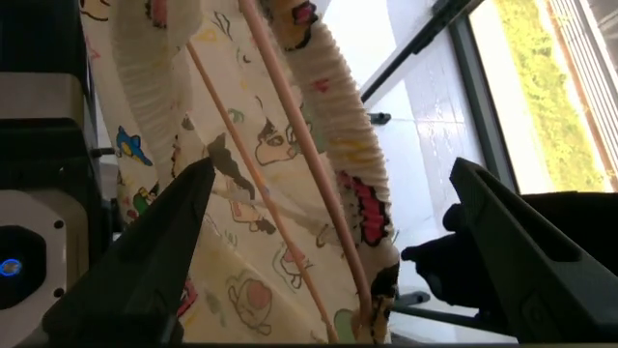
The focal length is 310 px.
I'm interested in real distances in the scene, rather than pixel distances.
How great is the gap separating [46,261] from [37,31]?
22.2 centimetres

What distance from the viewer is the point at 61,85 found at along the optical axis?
0.972ft

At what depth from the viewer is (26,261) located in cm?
27.3

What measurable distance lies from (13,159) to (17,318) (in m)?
0.144

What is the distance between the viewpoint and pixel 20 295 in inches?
10.47

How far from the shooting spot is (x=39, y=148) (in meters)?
0.295

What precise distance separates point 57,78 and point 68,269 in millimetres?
182

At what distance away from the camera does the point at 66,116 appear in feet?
0.957

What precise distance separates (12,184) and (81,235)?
7.8 centimetres

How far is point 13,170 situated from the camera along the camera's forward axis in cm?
29.0

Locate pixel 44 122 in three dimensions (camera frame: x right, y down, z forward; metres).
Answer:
(-0.248, -0.050, 0.288)

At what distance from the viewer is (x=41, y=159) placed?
11.77 inches

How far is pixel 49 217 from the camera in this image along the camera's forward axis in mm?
281

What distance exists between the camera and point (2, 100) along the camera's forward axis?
0.278m

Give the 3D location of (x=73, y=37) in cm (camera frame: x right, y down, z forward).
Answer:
(-23.9, -14.1, 31.2)

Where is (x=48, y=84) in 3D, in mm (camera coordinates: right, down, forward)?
(-249, -87, 293)
